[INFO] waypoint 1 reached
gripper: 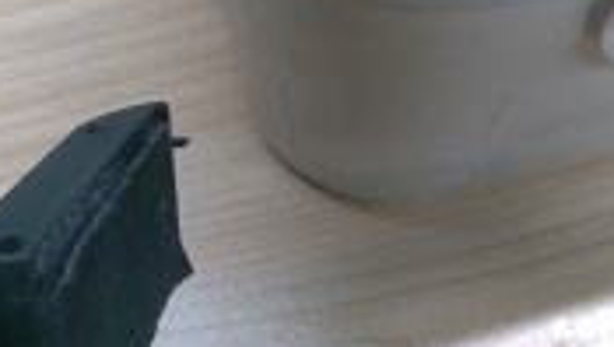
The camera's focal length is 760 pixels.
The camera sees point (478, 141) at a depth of 14.0 centimetres.
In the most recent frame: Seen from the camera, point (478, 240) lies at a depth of 15.8 centimetres.
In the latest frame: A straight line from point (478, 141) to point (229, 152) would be 5.6 centimetres long.
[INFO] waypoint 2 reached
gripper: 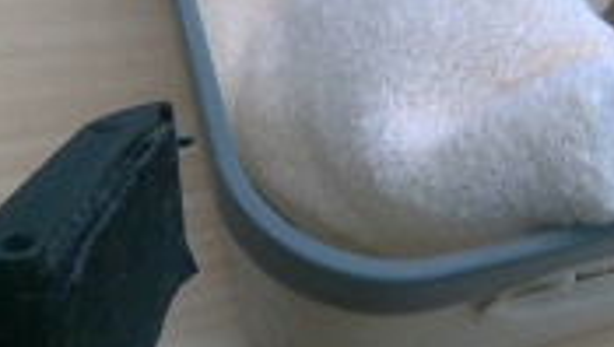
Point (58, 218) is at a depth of 7.4 centimetres.
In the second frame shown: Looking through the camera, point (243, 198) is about 15.4 centimetres away.
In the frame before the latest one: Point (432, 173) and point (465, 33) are 4.8 centimetres apart.
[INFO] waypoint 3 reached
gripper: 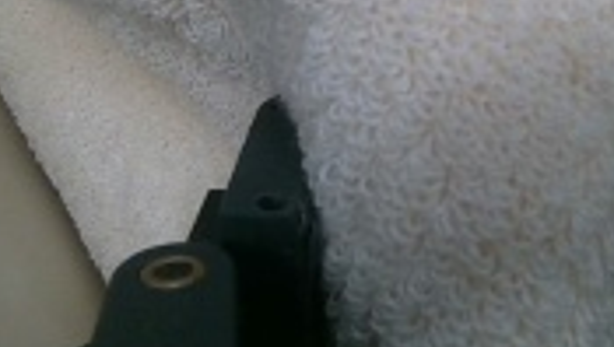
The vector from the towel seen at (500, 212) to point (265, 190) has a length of 2.4 centimetres.
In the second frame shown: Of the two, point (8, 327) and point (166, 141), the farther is point (166, 141).
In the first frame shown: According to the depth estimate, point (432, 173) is 14.9 centimetres from the camera.
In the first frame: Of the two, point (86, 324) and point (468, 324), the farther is point (468, 324).
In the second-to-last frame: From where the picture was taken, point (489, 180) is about 15.7 centimetres away.
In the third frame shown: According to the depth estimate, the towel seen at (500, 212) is 7.2 centimetres from the camera.
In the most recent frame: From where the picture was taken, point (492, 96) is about 7.1 centimetres away.
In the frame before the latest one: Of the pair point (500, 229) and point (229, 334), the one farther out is point (229, 334).
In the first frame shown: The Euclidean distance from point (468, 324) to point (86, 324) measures 9.2 centimetres.
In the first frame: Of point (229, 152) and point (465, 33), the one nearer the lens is point (465, 33).
